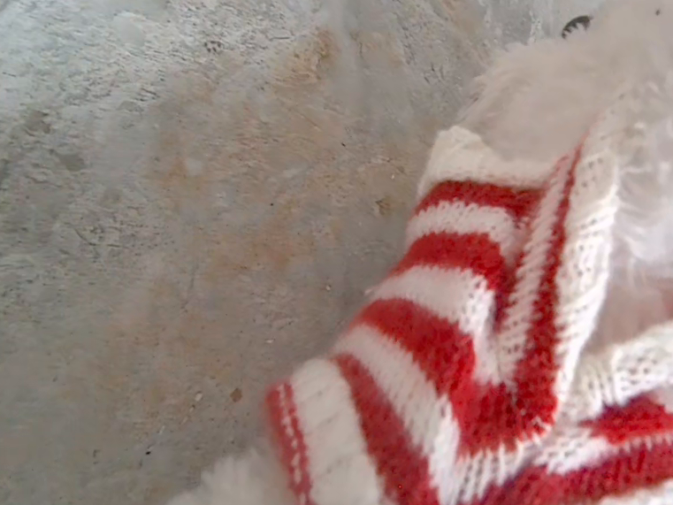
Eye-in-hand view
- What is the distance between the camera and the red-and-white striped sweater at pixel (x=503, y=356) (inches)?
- Roughly 3.8in
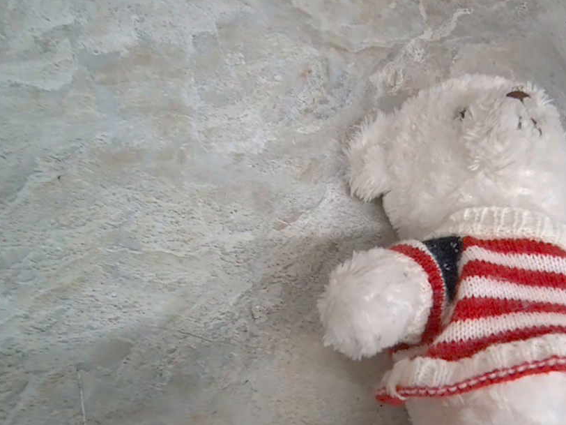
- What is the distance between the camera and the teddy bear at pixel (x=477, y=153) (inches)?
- Roughly 9.4in
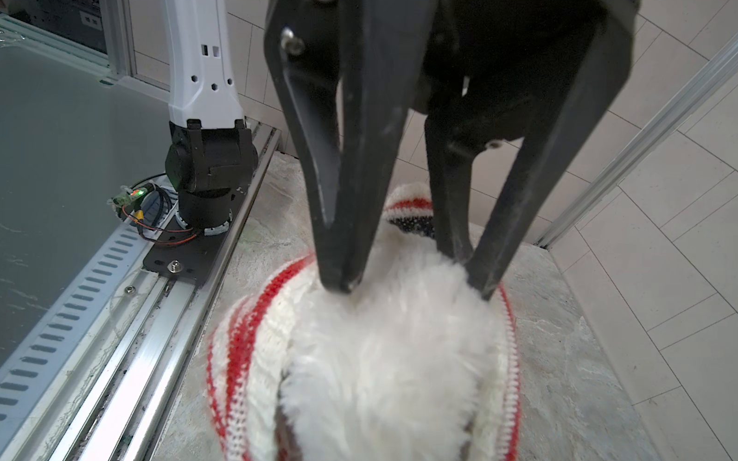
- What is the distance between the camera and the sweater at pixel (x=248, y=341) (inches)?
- Roughly 3.3in
